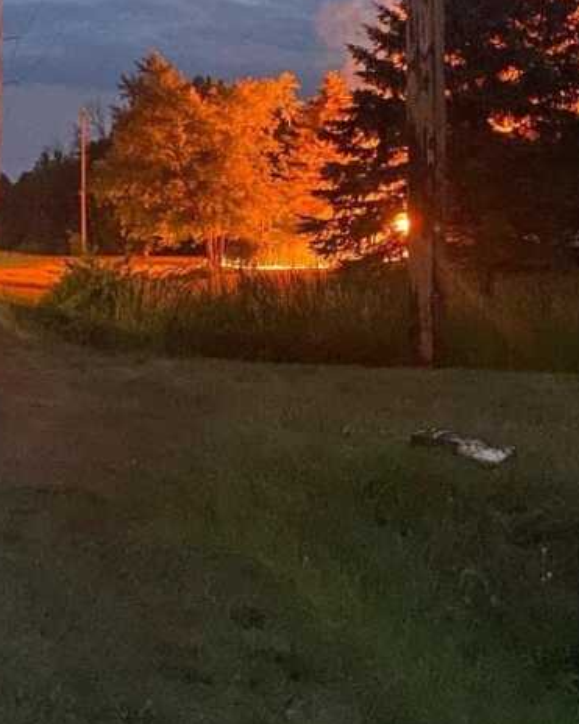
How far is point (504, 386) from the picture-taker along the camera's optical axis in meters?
10.6

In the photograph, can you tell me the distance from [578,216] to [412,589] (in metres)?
26.1

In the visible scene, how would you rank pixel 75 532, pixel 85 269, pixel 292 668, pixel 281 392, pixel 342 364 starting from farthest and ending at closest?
1. pixel 85 269
2. pixel 342 364
3. pixel 281 392
4. pixel 75 532
5. pixel 292 668

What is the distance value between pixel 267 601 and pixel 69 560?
2.41 ft

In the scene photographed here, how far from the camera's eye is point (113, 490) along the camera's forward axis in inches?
279

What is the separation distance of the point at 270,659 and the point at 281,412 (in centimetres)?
372

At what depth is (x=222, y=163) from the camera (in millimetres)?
57281

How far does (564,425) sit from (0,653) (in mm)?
4613

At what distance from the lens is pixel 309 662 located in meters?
5.47

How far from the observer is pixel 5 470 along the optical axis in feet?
23.8

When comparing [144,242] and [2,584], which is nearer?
[2,584]

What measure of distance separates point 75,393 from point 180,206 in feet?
160

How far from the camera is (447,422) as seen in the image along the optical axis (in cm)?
907

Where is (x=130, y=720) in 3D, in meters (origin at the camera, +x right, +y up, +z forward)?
(-0.44, -1.01, 4.85)

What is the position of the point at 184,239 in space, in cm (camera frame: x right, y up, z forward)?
(-367, 434, 5893)

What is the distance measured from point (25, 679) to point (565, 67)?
1118 inches

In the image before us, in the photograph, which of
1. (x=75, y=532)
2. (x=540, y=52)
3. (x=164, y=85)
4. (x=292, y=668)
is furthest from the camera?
(x=164, y=85)

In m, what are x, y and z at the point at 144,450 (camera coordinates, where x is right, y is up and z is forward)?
(-0.67, -0.41, 7.90)

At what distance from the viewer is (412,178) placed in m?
12.7

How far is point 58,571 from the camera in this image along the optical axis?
597 centimetres

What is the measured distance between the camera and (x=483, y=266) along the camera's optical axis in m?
28.9

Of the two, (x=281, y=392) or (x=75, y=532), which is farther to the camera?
(x=281, y=392)

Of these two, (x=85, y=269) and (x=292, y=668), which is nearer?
(x=292, y=668)
